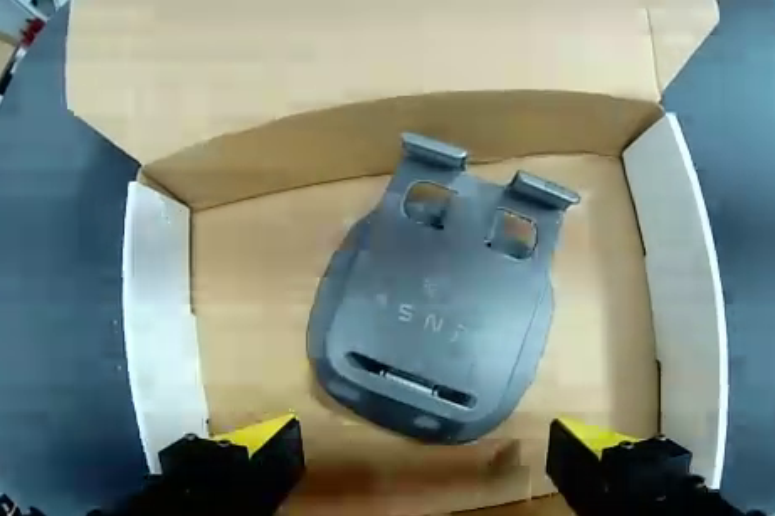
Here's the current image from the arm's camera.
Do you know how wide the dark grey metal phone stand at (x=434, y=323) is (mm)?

Around 76mm.

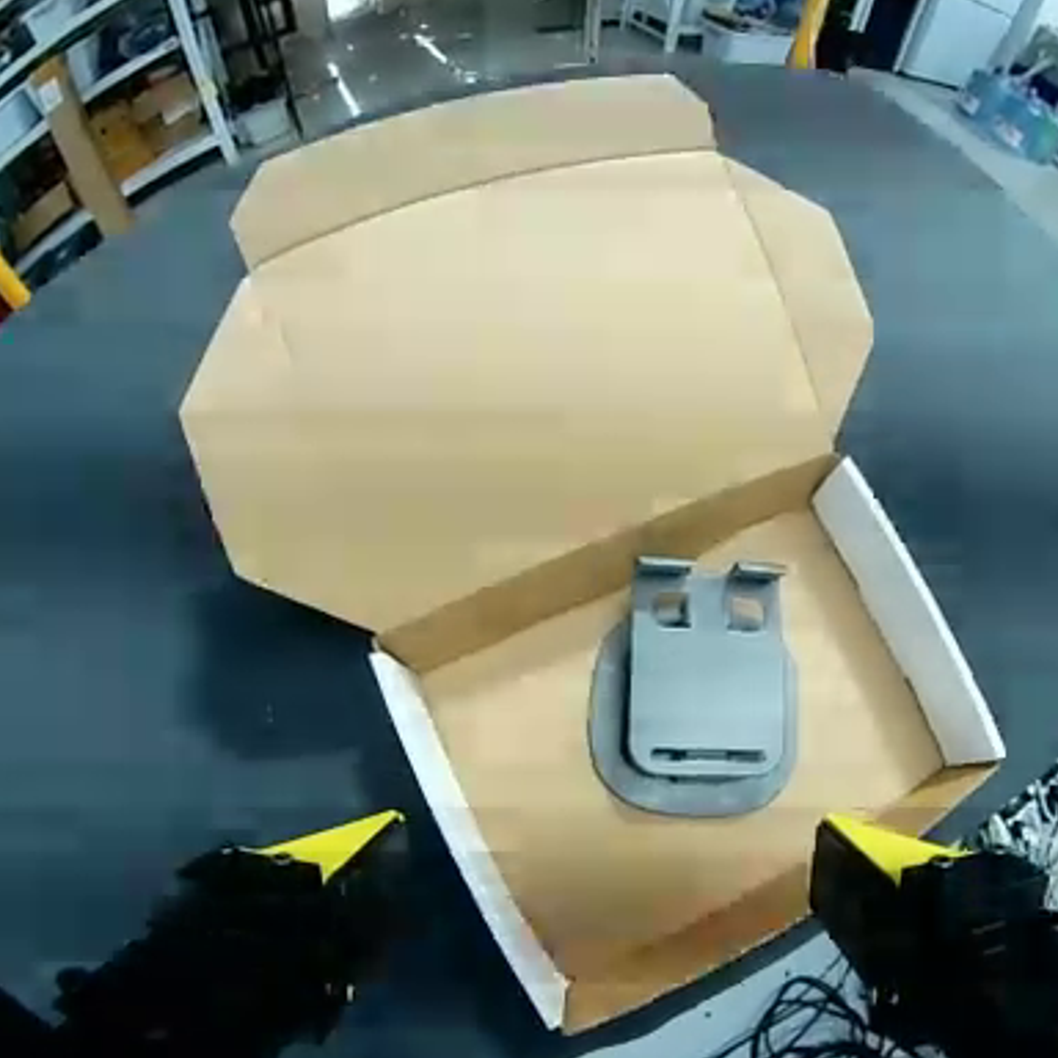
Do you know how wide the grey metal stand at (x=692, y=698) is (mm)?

Around 76mm.

